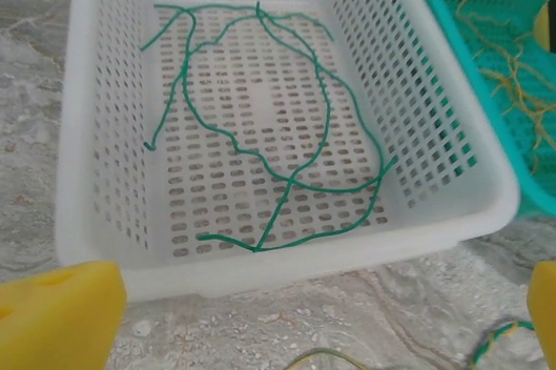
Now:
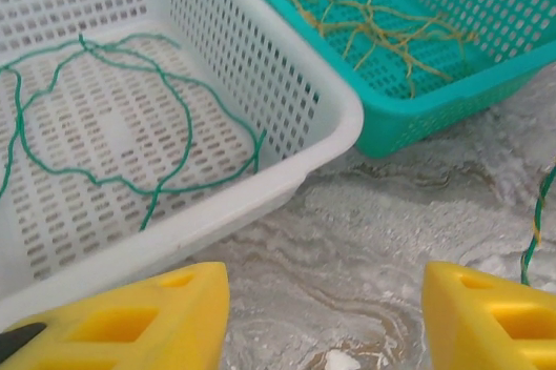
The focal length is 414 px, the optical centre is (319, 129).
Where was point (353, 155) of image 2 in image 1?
hidden
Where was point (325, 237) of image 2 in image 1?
[418, 278]
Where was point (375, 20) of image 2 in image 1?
[518, 77]
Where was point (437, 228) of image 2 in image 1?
[522, 312]
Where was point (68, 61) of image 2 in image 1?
[237, 20]
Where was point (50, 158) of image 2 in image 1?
[203, 109]
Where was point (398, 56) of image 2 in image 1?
[530, 123]
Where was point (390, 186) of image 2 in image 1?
[488, 253]
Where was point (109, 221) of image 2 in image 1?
[240, 189]
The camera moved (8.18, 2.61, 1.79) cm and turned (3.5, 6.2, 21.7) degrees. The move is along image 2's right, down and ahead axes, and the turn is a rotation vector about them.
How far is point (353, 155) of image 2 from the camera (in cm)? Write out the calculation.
Match in image 1: hidden, so can't triangulate
Estimated depth ≈ 36.4 cm
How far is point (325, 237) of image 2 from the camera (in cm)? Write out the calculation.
Match in image 1: (418, 278)
Lens distortion: small
Corrected for the turn = (418, 278) rotated by (-3.5, -6.2, -21.7) degrees = (426, 263)
Disparity in x = 426 − 325 = 101 px
Pixels from centre = 426 − 319 = 107 px
Depth = (focal length × move right − pixels from centre × move ahead) / disparity = (414 × 8.18 − 107 × 1.79) / 101 = (3386.52 − 191.53) / 101 = 3194.99 / 101 = 31.6 cm
